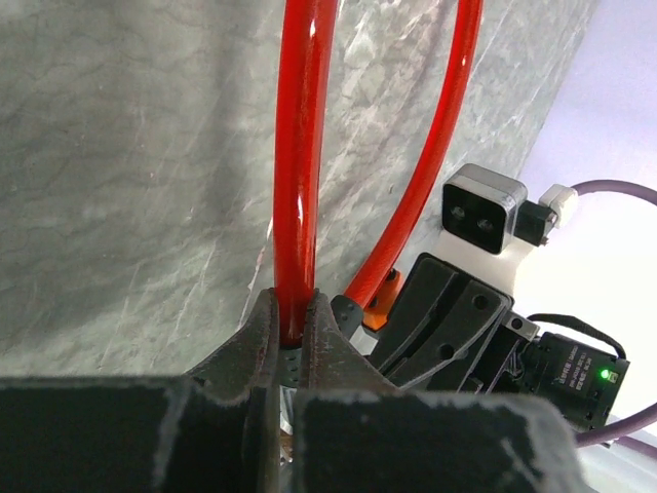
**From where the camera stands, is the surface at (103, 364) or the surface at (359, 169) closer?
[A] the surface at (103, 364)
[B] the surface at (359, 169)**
A

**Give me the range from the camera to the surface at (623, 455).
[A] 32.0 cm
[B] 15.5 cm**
A

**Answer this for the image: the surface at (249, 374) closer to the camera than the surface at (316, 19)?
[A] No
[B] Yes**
B

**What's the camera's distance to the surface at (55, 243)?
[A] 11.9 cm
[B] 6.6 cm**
A

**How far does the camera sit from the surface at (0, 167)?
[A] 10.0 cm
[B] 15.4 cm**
A

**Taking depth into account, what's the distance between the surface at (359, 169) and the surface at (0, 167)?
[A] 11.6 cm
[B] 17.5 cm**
B

